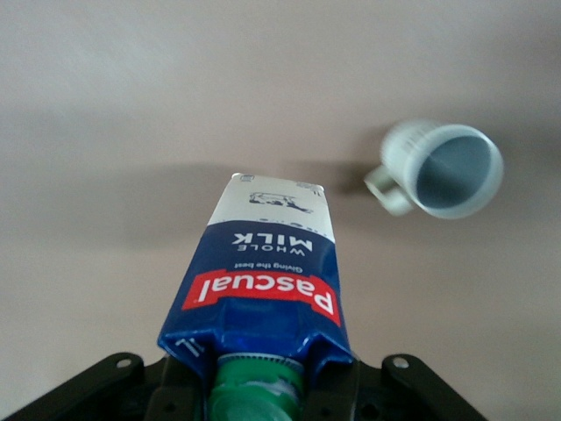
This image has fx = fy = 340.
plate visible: false
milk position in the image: [267, 262]
